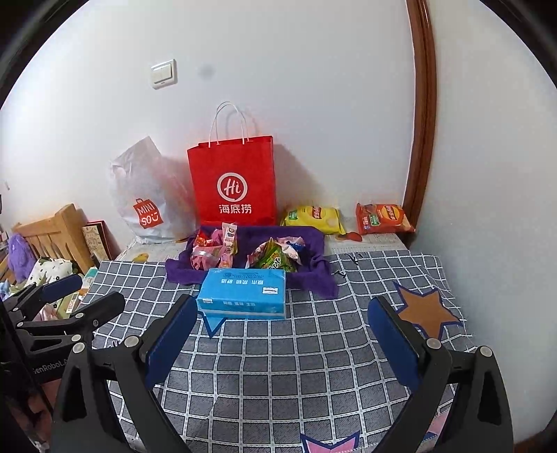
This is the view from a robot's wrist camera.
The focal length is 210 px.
Prompt: Depth to the surface at (341, 83), please. Measure in cm. Roughly is fine.
Response: 49 cm.

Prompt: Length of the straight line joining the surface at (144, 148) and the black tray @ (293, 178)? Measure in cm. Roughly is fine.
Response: Not in this picture.

Prompt: closer one? the surface at (232, 312) / the orange chip bag @ (383, 218)
Response: The surface at (232, 312).

Prompt: Where in the image do you see the red paper bag, and how far from the camera (in cm)?
Response: (232, 181), 55 cm

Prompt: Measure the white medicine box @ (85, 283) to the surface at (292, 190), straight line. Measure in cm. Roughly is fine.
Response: Not found.

Prompt: How far into the scene is the purple cloth tray, counting from the camera? Measure in cm. Roughly is fine.
Response: 55 cm.

